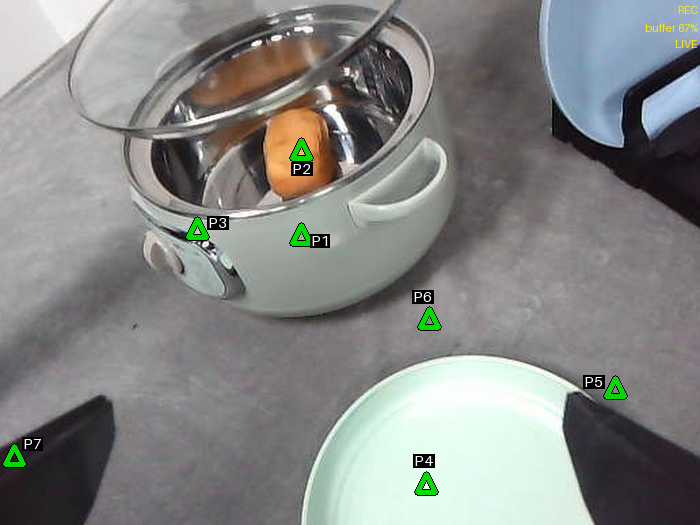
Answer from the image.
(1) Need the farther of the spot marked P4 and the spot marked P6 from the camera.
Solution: the spot marked P6
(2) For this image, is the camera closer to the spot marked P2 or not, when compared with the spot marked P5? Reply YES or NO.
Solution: NO
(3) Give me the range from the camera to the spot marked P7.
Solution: 3.3 inches
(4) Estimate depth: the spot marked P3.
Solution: 15.8 inches
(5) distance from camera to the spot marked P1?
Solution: 15.5 inches
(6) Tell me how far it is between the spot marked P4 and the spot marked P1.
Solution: 6.8 inches
